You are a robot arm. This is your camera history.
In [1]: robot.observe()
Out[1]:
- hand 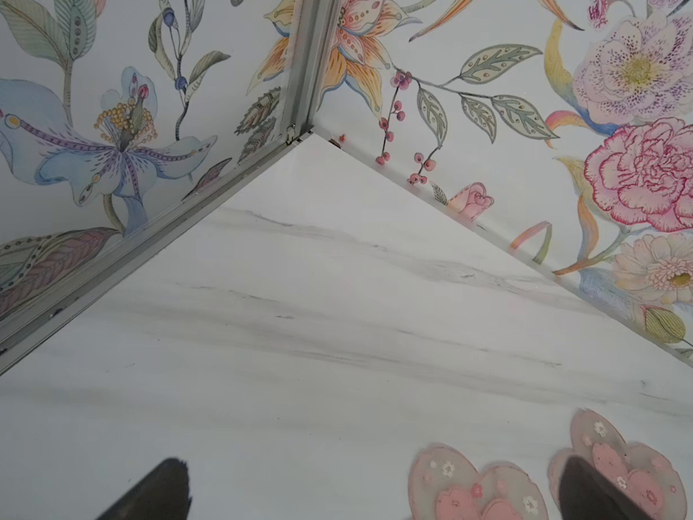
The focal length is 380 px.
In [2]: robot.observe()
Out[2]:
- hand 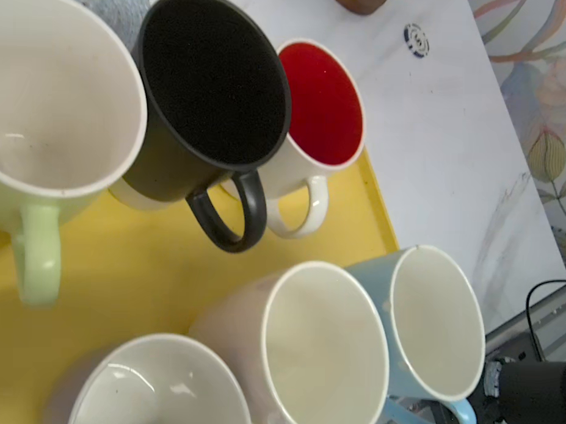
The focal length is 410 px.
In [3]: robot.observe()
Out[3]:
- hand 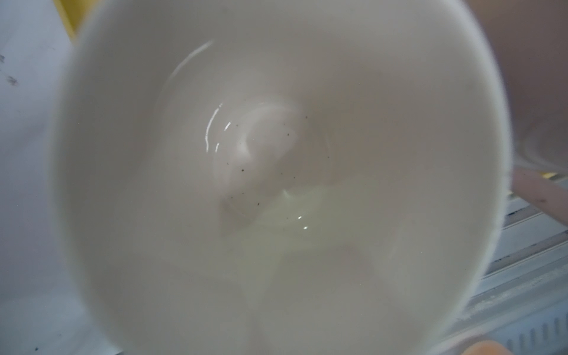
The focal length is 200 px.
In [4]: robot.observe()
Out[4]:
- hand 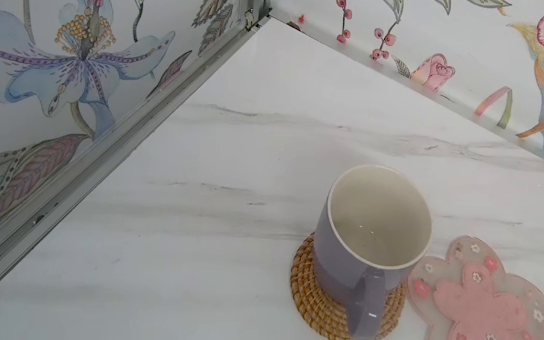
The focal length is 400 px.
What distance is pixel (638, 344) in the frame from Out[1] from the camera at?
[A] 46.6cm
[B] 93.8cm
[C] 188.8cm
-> A
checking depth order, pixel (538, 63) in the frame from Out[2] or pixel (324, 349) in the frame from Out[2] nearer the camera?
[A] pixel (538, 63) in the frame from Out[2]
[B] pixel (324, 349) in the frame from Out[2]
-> B
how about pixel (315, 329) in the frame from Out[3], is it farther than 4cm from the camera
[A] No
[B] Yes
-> B
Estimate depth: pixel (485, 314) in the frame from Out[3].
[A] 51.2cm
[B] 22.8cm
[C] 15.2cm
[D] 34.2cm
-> C
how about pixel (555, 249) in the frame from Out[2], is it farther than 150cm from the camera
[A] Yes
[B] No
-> B
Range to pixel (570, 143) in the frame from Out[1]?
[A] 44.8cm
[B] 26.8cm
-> A
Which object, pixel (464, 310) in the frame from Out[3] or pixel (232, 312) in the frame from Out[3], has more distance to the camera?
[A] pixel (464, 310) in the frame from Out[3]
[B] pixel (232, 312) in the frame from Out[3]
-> A
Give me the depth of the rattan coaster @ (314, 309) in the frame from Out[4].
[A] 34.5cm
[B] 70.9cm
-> A
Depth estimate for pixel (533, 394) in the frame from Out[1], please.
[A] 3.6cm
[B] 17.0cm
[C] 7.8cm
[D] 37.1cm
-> D
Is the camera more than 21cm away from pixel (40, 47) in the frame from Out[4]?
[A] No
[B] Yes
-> B
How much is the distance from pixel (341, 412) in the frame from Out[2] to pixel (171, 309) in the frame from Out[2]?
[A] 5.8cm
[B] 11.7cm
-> B
